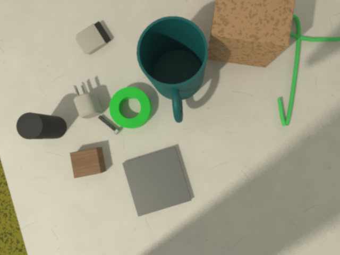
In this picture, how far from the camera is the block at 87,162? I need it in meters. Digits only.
0.361
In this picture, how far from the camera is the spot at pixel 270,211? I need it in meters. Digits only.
0.356
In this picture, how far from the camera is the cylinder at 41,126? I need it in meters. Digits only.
0.327
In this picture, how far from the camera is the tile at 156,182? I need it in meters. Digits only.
0.365
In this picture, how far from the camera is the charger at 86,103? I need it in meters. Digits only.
0.352
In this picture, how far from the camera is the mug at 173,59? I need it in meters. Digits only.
0.373
